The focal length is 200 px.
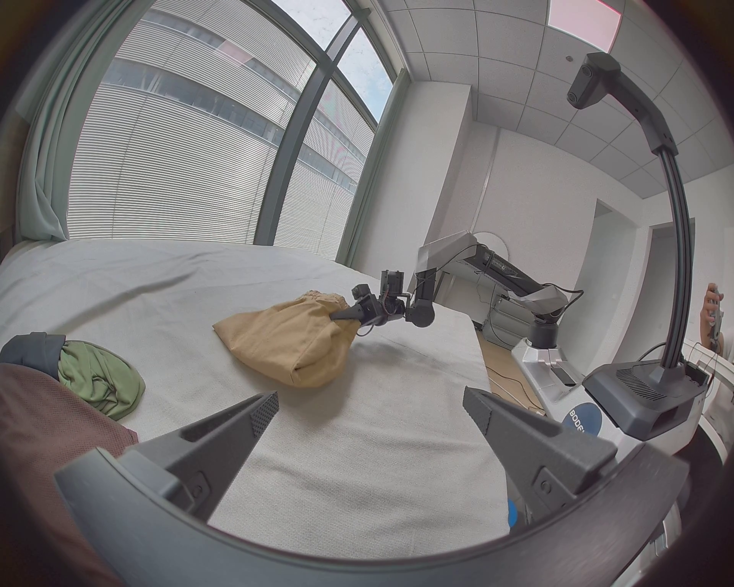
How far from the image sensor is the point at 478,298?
259.6 cm

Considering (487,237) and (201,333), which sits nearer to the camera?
(201,333)

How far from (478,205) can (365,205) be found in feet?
5.234

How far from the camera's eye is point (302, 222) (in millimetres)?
1670

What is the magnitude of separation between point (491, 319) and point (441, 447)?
2.546 m

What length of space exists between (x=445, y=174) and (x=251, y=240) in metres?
2.007

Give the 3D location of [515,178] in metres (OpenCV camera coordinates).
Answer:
(2.082, -1.607, 2.108)

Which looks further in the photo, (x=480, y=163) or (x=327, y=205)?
(x=480, y=163)

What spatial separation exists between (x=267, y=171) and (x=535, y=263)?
326.5 cm

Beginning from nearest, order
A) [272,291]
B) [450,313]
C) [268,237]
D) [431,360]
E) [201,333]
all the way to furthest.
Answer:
[201,333] → [431,360] → [272,291] → [450,313] → [268,237]

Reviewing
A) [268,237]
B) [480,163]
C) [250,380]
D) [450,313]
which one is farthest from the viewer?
[480,163]

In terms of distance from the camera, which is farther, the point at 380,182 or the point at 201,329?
the point at 380,182

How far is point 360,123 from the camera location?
1.765m

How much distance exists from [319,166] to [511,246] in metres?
2.578

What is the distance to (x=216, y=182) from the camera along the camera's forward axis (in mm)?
921

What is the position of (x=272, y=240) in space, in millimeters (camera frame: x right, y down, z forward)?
(-724, -406, 1407)

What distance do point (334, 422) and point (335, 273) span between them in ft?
3.148

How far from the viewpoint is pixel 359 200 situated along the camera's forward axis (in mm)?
2048

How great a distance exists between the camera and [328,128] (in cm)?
143.9

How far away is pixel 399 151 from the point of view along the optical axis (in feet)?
6.433

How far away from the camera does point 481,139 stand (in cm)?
216.7

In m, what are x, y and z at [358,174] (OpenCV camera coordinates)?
(-0.099, -1.361, 2.051)

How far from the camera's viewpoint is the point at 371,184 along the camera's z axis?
206.6cm
